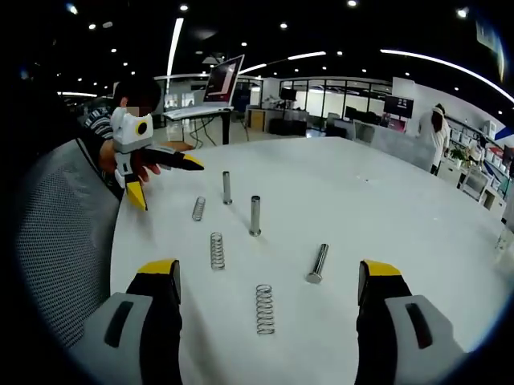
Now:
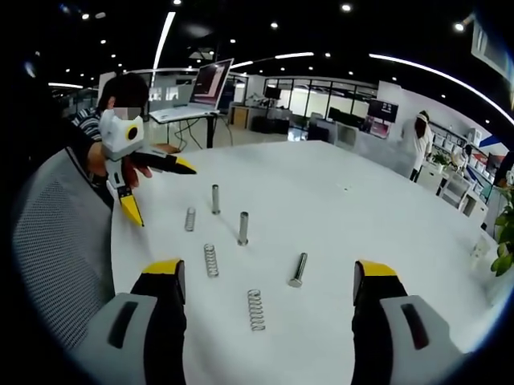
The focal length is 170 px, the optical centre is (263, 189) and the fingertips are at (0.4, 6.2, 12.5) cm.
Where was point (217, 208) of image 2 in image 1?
[228, 197]
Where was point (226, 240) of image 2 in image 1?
[236, 230]
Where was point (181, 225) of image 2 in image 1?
[188, 215]
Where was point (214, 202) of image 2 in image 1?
[226, 191]
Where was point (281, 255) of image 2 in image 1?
[298, 247]
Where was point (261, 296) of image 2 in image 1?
[272, 293]
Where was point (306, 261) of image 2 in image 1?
[327, 252]
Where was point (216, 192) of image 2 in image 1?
[227, 179]
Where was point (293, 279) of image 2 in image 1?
[312, 273]
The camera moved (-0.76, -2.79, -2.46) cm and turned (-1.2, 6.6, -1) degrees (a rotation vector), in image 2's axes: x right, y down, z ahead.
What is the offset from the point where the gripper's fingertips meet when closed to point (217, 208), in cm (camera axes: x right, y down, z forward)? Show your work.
In image 1: (228, 197)
Lens distortion: small
Corrected for the turn = (228, 197) rotated by (1.2, -6.6, 1) degrees = (207, 193)
Parallax in y = 193 - 208 = -15 px
Pixels from centre = 193 - 189 = 4 px
Depth = (focal length * move down - pixels from centre * move ahead) / parallax = (170 * (-2.79) - 4 * (-2.46)) / (-15) = (-474.3 - (-9.84)) / (-15) = -464.46 / (-15) = 31.0 cm
Right of the camera ≈ -8.6 cm
Down from the camera ≈ 3.4 cm
From the fingertips = (right, down, depth) - fingertips = (-8.6, 3.4, 31.0) - (0.4, 6.2, 12.5) = (-9.0, -2.8, 18.5) cm
Between the fingers? no
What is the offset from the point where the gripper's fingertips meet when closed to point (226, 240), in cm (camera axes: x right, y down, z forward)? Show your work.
In image 1: (236, 230)
Lens distortion: too large to triangulate
Depth ≈ 26.1 cm
Right of the camera ≈ -6.0 cm
Down from the camera ≈ 8.1 cm
From the fingertips = (right, down, depth) - fingertips = (-6.0, 8.1, 26.1) - (0.4, 6.2, 12.5) = (-6.4, 1.9, 13.6) cm
Between the fingers? no
